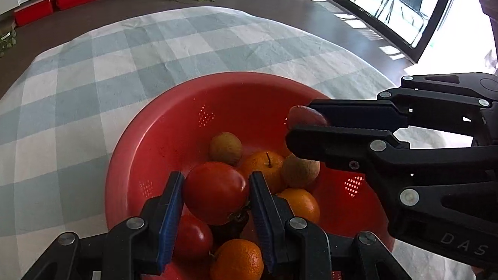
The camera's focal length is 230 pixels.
Input: On the screen, which way vertically is the red tomato @ column 215, row 190 from the red bowl @ column 169, row 137? Up or down?
Output: down
Input: Is the red tomato @ column 215, row 190 narrow enough to fit in the gripper, which opens to 1 centimetre? Return a boolean.
Output: false
Input: When the red bowl @ column 169, row 137 is moved over to the red tomato @ column 215, row 190, does it end up farther from the camera or closer to it?
Output: closer
